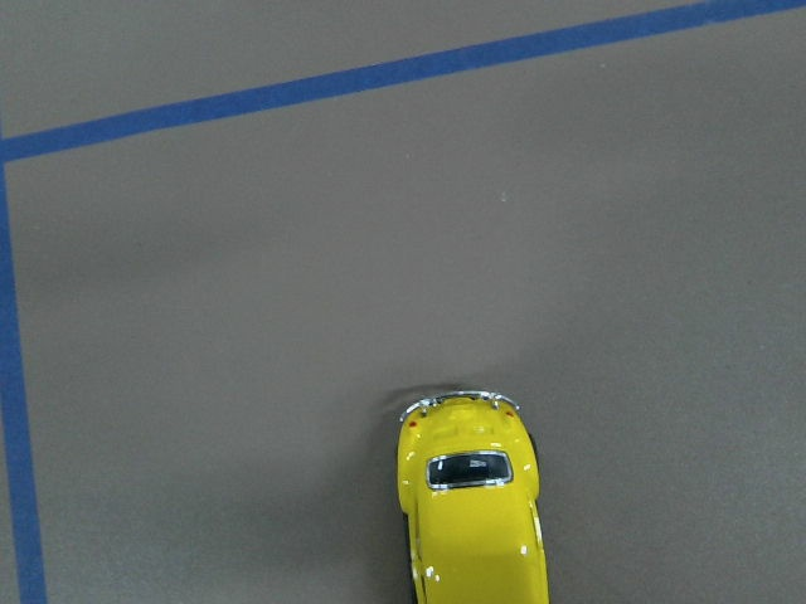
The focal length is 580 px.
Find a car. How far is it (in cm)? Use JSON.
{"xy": [469, 477], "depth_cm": 18.1}
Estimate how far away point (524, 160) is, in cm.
23.6
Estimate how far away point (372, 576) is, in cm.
21.6
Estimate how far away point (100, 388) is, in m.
0.233
